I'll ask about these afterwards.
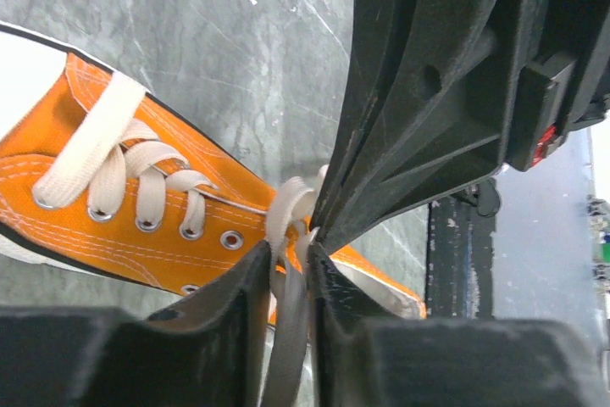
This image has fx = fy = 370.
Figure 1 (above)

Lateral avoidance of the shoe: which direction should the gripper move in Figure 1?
Right
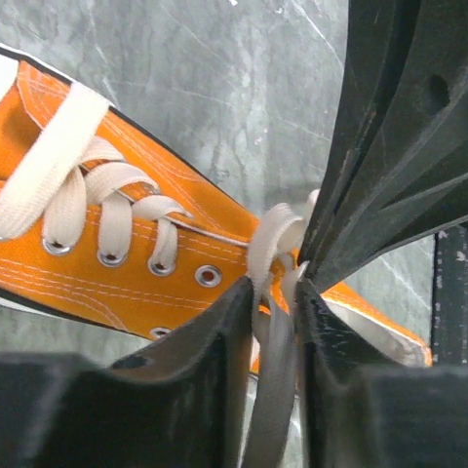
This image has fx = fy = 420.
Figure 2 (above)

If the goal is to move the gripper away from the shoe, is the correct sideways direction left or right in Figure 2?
Right
